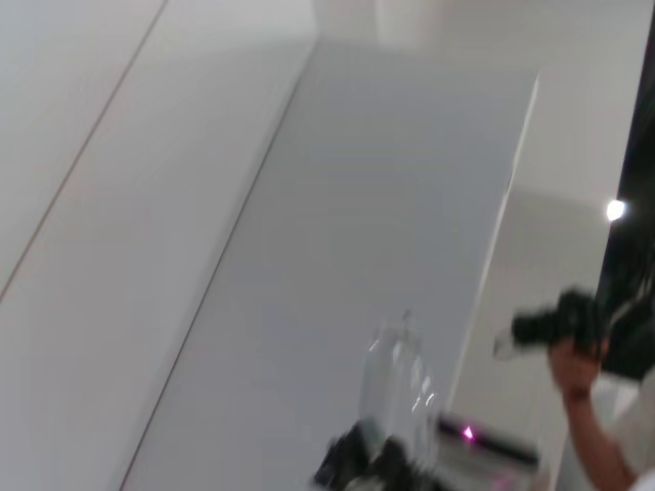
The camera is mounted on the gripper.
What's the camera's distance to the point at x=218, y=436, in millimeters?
848 millimeters.
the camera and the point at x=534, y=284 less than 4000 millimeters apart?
Yes.
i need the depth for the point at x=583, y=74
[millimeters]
2162 millimeters.
